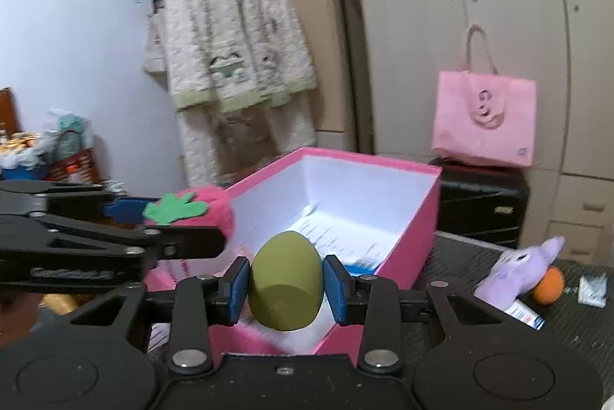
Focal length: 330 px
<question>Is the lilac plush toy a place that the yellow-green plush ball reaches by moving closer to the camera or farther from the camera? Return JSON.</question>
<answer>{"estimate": "farther"}</answer>
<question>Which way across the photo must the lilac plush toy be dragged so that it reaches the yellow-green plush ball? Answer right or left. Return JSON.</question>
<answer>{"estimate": "left"}</answer>
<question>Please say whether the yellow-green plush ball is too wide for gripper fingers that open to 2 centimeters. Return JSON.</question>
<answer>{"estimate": true}</answer>
